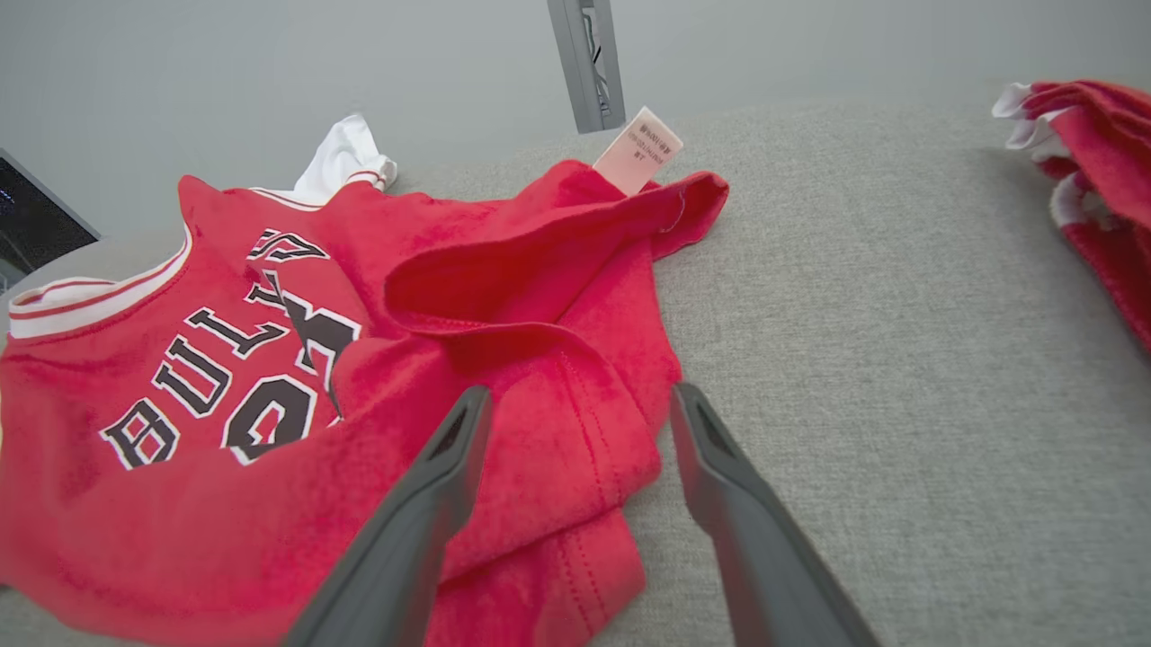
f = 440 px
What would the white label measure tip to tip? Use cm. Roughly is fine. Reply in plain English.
Probably 3 centimetres.

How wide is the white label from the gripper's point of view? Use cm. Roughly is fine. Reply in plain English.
My estimate is 2 centimetres.

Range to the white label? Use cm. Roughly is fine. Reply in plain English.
Looks like 18 centimetres.

